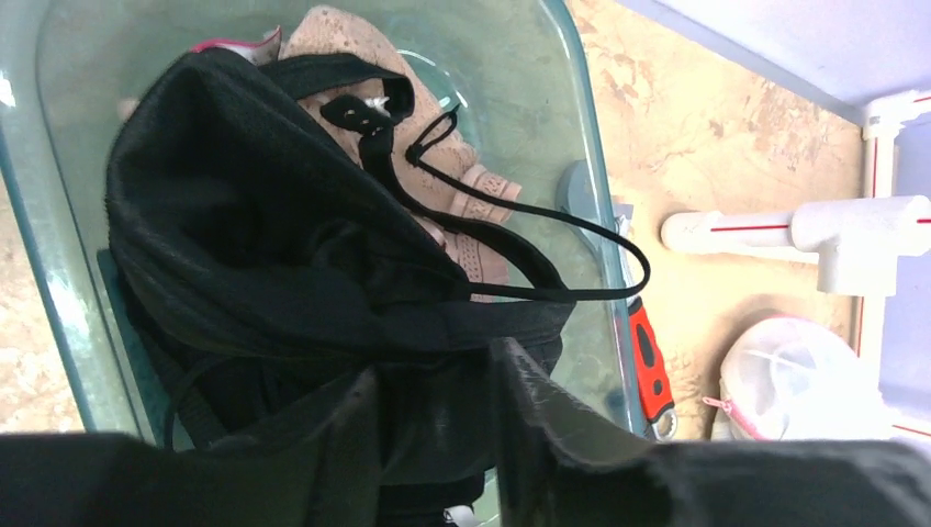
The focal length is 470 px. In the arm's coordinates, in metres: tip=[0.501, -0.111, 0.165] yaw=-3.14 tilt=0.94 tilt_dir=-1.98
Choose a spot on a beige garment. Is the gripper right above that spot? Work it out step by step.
Beige garment: pixel (331, 32)
Going straight down, the gripper lands at: (447, 347)
Offset right in the picture: about -0.017 m
Offset up in the picture: about 0.137 m
Picture right, in the arm's axes = (cos(yaw), sin(yaw)) = (cos(-3.14), sin(-3.14)) = (-1.000, -0.002)
Picture up, in the arm's axes = (-sin(yaw), cos(yaw)) = (0.002, -1.000)
Move = offset right * picture right + offset up * picture up = -0.017 * (-1.000, -0.002) + 0.137 * (0.002, -1.000) = (0.017, -0.137) m
Goal = tip + move = (0.501, -0.111) + (0.017, -0.137) = (0.518, -0.248) m
Length of the move = sqrt(0.017^2 + (-0.137)^2) = 0.138 m
Lined up (within 0.02 m)? 0.138 >= 0.02, so no
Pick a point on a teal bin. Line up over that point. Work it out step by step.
Teal bin: pixel (493, 49)
Going straight down, the gripper lands at: (447, 347)
Offset right in the picture: about 0.103 m
Offset up in the picture: about 0.176 m
Picture right, in the arm's axes = (cos(yaw), sin(yaw)) = (cos(-3.14), sin(-3.14)) = (-1.000, -0.002)
Picture up, in the arm's axes = (-sin(yaw), cos(yaw)) = (0.002, -1.000)
Move = offset right * picture right + offset up * picture up = 0.103 * (-1.000, -0.002) + 0.176 * (0.002, -1.000) = (-0.103, -0.176) m
Goal = tip + move = (0.501, -0.111) + (-0.103, -0.176) = (0.398, -0.287) m
Length of the move = sqrt((-0.103)^2 + (-0.176)^2) = 0.204 m
Lined up to begin with (within 0.02 m)? 0.204 >= 0.02, so no
